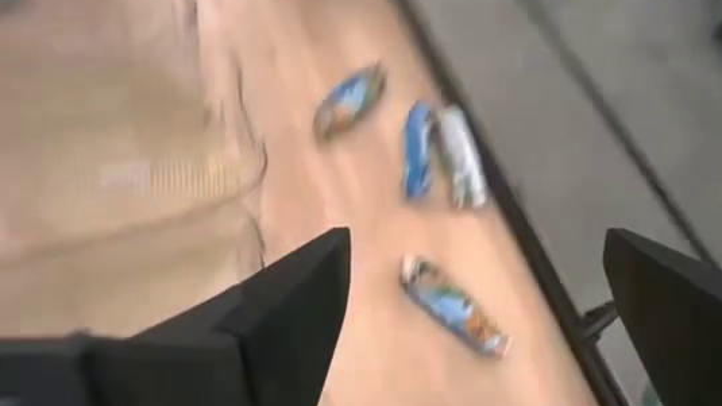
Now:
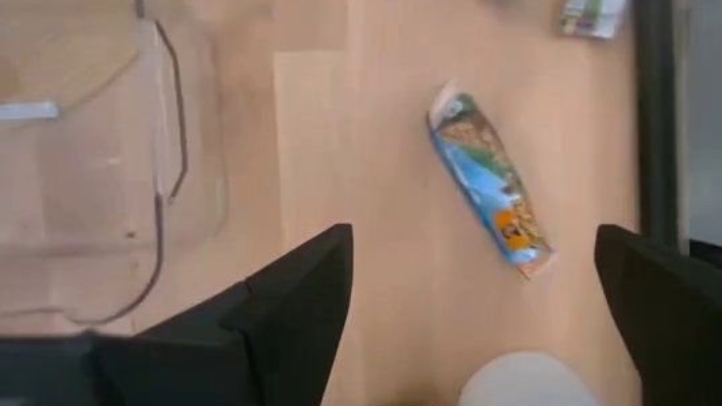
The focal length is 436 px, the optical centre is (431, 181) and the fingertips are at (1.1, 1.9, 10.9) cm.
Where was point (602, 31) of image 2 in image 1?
[479, 203]
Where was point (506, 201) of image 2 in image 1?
[467, 312]
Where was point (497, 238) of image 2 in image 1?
[470, 339]
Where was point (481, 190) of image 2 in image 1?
[449, 311]
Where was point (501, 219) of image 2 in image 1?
[469, 324]
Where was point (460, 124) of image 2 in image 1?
[423, 275]
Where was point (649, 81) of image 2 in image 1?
[517, 224]
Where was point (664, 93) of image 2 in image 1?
[526, 227]
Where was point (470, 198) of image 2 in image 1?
[444, 320]
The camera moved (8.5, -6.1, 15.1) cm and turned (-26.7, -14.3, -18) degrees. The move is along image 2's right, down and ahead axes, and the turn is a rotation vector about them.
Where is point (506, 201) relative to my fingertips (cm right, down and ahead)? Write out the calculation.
Match in image 1: (467, 312)
Lens distortion: small
Corrected for the turn = (467, 312) rotated by (26.7, 14.3, 18) degrees = (567, 130)
Shift in y = 130 - 201 = -71 px
Pixels from centre = 130 - 181 = -51 px
Depth = (focal length * move down - pixels from centre * move ahead) / shift = (436 * (-6.1) - (-51) * 15.1) / (-71) = (-2659.6 - (-770.1)) / (-71) = -1889.5 / (-71) = 26.6 cm
Right of the camera = (x - centre x) * depth / focal length = (506 - 431) * 26.6 / 436 = 4.6 cm
Down from the camera = (y - centre y) * depth / focal length = (201 - 181) * 26.6 / 436 = 1.2 cm
From the fingertips = (right, down, depth) - fingertips = (4.6, 1.2, 26.6) - (1.1, 1.9, 10.9) = (3.5, -0.7, 15.7) cm
Is that point where the fingertips would close? no
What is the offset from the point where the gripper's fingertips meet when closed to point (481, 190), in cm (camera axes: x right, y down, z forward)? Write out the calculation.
Match in image 1: (449, 311)
Lens distortion: small
Corrected for the turn = (449, 311) rotated by (26.7, 14.3, 18) degrees = (550, 123)
Shift in x = 550 - 481 = 69 px
Pixels from centre = 550 - 431 = 119 px
Depth = (focal length * move right - pixels from centre * move ahead) / shift = (436 * 8.5 - 119 * 15.1) / 69 = (3706 - 1796.9) / 69 = 1909.1 / 69 = 27.7 cm
Right of the camera = (x - centre x) * depth / focal length = (481 - 431) * 27.7 / 436 = 3.2 cm
Down from the camera = (y - centre y) * depth / focal length = (190 - 181) * 27.7 / 436 = 0.6 cm
From the fingertips = (right, down, depth) - fingertips = (3.2, 0.6, 27.7) - (1.1, 1.9, 10.9) = (2.1, -1.3, 16.8) cm
Is that point where the fingertips would close? no
